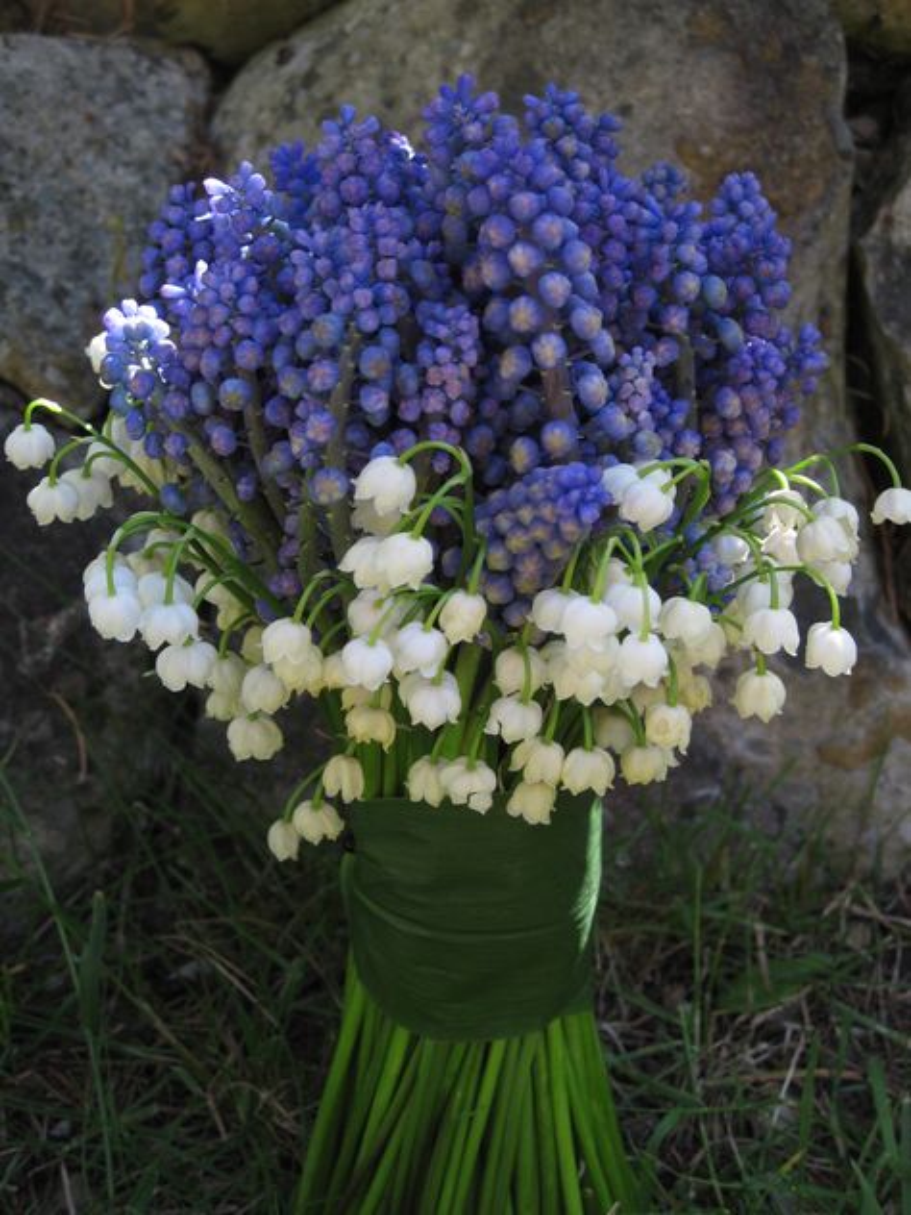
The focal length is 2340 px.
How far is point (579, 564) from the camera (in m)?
0.350
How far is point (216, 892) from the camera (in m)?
0.504
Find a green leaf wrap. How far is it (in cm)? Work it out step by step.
Location: (473, 914)
Endpoints: (344, 896), (590, 931)
Span in the image = sqrt((590 - 344)**2 + (931 - 896)**2) = 248 px
Real span ~ 4.2 cm
Depth = focal length * real span / span in the image = 2340 * 4.2 / 248 = 39.6 cm
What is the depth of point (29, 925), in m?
0.482
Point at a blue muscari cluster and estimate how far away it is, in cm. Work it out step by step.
Location: (460, 325)
Endpoints: (108, 331), (812, 331)
Span in the image = 812 - 108 = 704 px
Real span ~ 10.7 cm
Depth = focal length * real span / span in the image = 2340 * 10.7 / 704 = 35.6 cm
